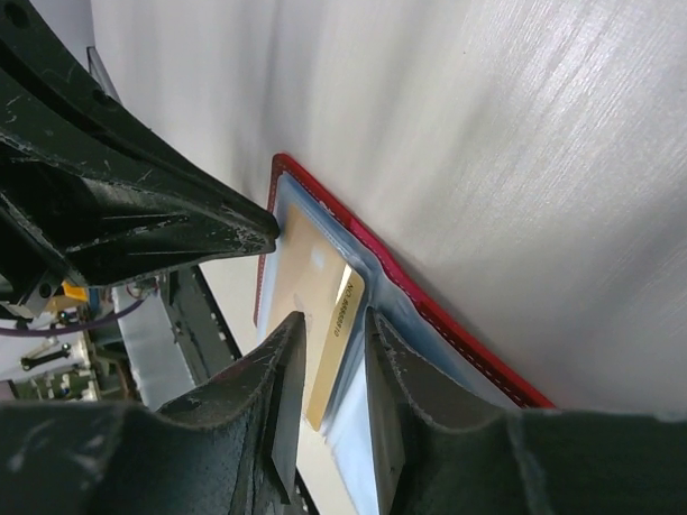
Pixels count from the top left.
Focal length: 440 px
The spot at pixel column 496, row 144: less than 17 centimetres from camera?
Yes.
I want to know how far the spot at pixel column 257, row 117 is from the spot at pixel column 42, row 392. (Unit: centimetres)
Estimated: 342.8 centimetres.
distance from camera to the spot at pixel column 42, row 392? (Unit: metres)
Close to 2.867 metres.
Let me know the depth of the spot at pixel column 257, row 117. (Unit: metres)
Around 0.207 metres.
